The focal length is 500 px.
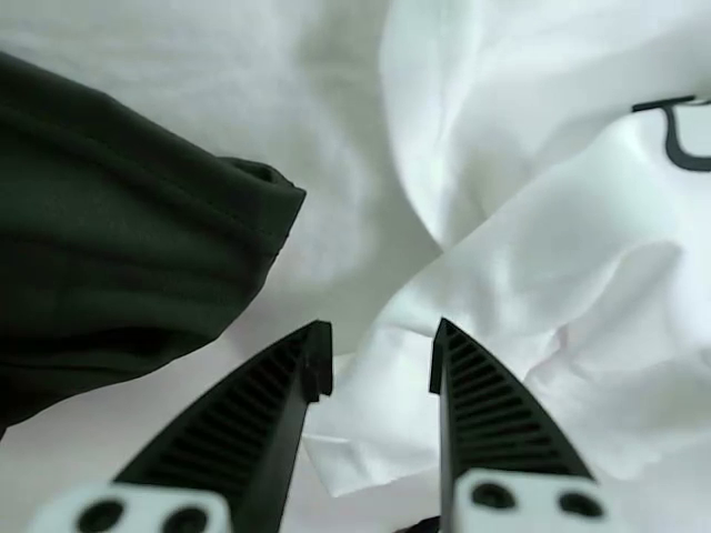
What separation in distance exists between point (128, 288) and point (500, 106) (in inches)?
4.33

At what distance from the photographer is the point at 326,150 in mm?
132

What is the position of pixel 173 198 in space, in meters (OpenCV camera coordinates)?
(-0.044, -0.017, 0.122)

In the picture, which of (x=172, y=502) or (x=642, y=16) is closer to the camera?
(x=172, y=502)

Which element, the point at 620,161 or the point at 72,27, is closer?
the point at 72,27

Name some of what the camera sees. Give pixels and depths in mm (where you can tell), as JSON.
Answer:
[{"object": "white shirt", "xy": [534, 279]}, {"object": "dark shirt", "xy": [110, 279], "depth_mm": 135}]

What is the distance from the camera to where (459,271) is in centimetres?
14.7

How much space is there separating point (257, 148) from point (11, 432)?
14.7 cm

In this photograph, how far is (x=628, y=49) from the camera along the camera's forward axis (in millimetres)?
124

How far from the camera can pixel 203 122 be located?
12.4cm

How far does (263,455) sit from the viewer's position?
8.8 centimetres

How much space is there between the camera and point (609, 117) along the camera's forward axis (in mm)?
134

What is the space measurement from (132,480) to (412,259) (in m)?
0.097

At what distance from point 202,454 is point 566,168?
0.115m

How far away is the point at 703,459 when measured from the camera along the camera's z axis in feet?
0.787

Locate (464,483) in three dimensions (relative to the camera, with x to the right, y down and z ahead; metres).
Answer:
(0.016, 0.032, 0.075)

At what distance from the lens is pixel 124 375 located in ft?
0.501

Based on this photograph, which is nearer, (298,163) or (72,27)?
(72,27)
